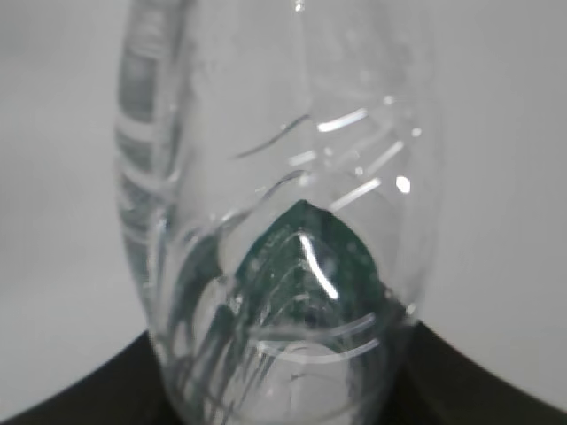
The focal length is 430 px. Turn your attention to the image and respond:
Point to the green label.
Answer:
[306,266]

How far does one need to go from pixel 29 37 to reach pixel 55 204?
10.2 cm

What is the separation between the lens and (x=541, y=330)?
38.0cm

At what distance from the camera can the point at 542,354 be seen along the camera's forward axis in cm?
37.7

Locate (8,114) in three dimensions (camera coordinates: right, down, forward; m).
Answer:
(-0.154, -0.045, 0.243)

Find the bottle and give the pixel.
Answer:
[275,221]

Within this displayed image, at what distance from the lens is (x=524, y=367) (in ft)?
1.258

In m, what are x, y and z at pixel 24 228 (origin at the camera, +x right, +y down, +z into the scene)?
(-0.158, 0.020, 0.265)

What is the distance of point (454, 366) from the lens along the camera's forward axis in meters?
0.074

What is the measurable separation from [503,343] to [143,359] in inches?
15.24

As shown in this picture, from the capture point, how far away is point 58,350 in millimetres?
310

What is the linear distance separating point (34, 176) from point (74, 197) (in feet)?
0.118

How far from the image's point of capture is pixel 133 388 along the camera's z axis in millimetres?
68

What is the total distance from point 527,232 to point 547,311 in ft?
0.234

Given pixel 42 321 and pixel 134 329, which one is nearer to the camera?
pixel 42 321

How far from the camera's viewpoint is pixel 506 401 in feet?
0.207

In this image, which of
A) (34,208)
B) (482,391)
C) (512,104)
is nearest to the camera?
(482,391)

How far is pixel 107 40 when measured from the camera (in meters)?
0.299

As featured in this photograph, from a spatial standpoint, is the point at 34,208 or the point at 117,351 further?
the point at 117,351
